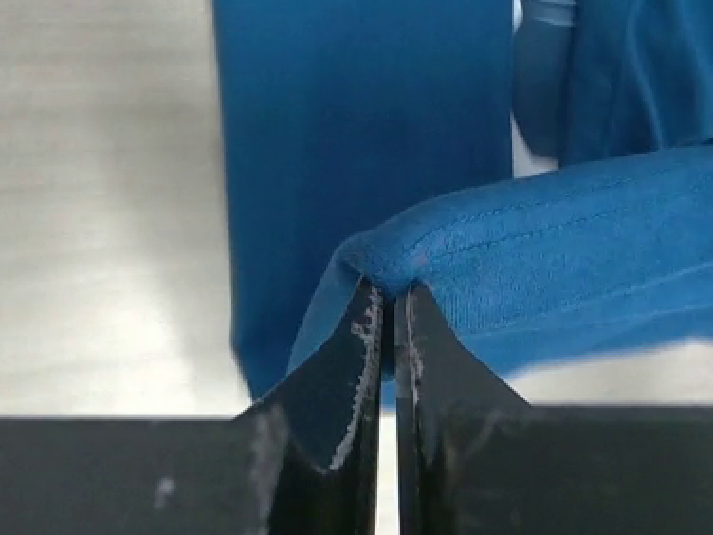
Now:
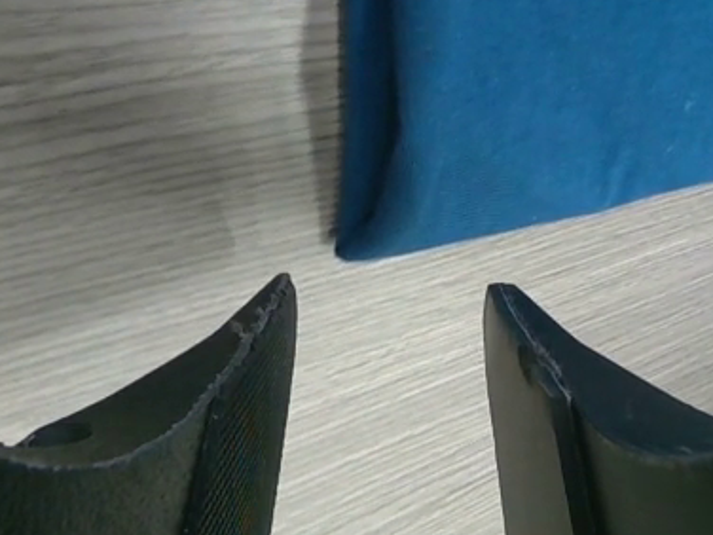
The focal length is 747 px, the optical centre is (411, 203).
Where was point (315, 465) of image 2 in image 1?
hidden
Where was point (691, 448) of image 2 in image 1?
on the gripper
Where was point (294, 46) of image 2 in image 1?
[199, 225]
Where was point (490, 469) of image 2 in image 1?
out of view
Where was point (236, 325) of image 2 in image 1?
on the gripper
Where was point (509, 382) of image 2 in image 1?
on the gripper
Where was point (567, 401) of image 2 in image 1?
on the gripper
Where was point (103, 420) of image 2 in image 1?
on the gripper
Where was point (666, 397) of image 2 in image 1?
on the gripper
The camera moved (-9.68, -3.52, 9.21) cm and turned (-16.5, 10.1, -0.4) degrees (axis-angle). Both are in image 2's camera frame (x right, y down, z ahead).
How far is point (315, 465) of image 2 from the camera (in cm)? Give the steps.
In image 1: hidden, so can't triangulate
Depth ≈ 20.2 cm
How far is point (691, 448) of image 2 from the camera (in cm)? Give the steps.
In image 1: it moves with the camera, so can't triangulate
Depth ≈ 6.6 cm
